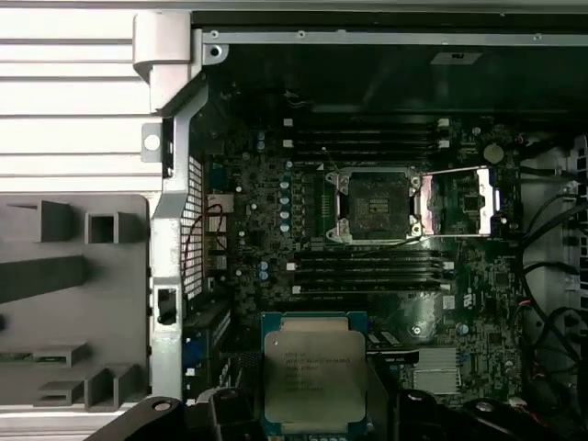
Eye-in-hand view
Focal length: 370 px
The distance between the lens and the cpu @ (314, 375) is 15 cm.
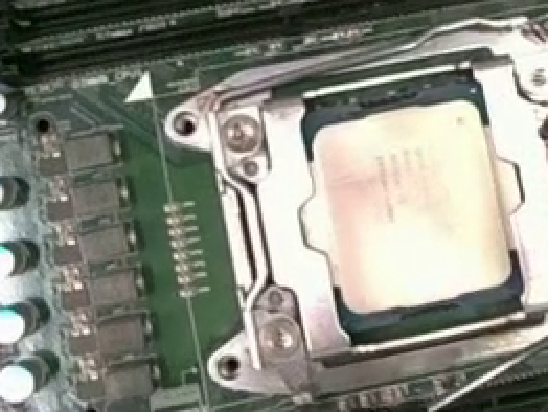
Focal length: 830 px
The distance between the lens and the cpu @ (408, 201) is 18 cm.
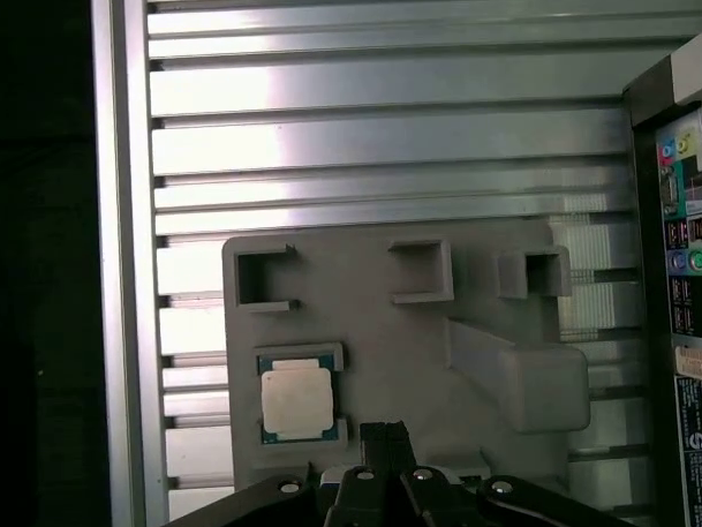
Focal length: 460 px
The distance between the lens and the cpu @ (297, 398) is 28 cm.
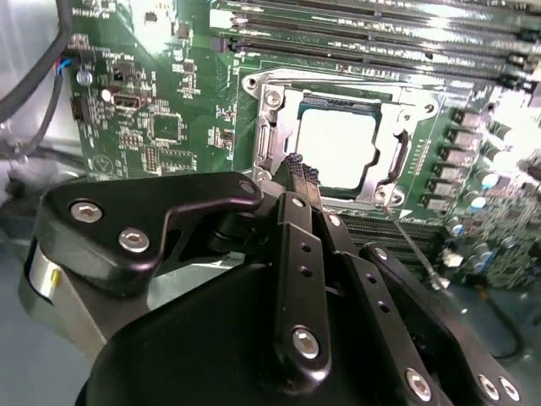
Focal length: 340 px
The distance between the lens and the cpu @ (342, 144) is 18 cm.
